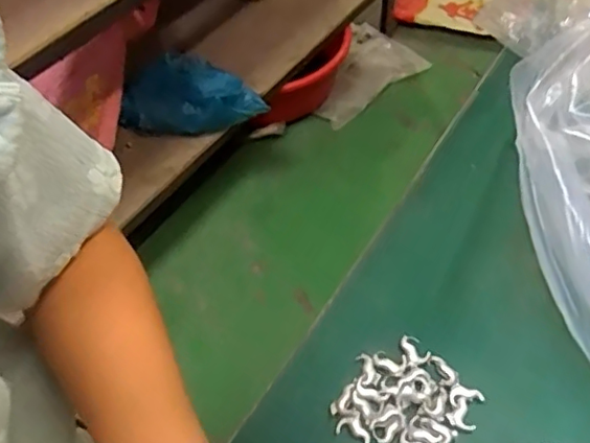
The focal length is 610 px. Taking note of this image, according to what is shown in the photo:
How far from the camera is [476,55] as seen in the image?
5.164 ft

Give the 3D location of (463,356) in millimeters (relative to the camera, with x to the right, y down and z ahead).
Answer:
(101, 81, 364)

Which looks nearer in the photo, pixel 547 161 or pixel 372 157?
pixel 547 161

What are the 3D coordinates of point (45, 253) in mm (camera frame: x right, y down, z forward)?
(-130, 17, 315)

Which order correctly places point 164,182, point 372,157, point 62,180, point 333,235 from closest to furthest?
point 62,180 → point 164,182 → point 333,235 → point 372,157

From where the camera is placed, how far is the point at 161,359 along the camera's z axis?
32.3 cm

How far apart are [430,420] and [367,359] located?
0.161 feet

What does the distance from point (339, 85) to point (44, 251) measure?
1311 millimetres

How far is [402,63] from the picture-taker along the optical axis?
159.0cm

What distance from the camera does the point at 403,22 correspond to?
5.498 feet

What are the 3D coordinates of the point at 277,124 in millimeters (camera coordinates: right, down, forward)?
(-42, -235, 1475)

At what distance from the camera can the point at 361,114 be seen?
4.962ft

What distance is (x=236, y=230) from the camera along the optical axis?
4.529 ft

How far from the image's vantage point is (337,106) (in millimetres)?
1518

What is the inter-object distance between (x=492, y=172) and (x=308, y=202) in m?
0.903

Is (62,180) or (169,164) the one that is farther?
(169,164)

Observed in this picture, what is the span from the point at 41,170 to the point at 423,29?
1.541 metres

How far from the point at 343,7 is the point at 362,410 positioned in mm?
1268

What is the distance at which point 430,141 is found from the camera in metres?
1.459

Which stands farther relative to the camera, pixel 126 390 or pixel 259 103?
pixel 259 103

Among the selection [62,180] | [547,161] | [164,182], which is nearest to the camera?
[547,161]

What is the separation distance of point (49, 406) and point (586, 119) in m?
0.333

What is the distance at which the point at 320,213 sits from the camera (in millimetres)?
1350
